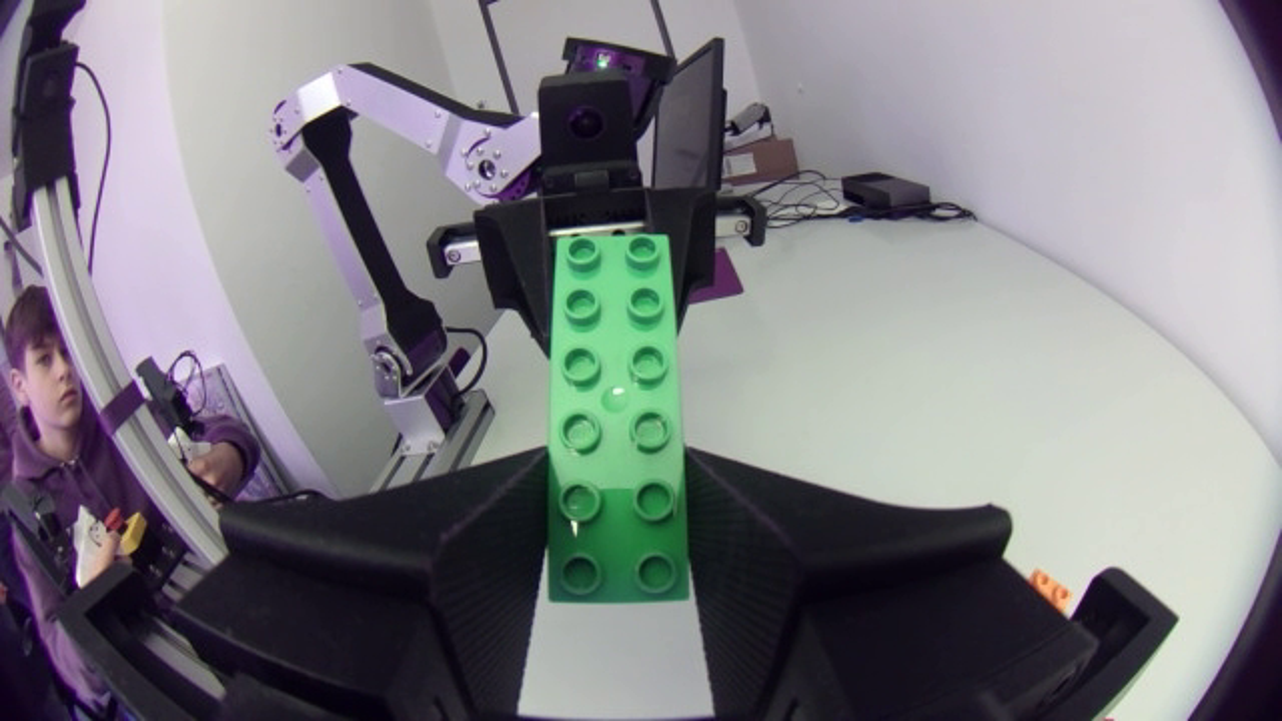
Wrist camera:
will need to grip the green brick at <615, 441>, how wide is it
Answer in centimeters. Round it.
About 3 cm, judging by the image.
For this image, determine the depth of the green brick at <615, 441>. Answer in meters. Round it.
Depth: 0.11 m.
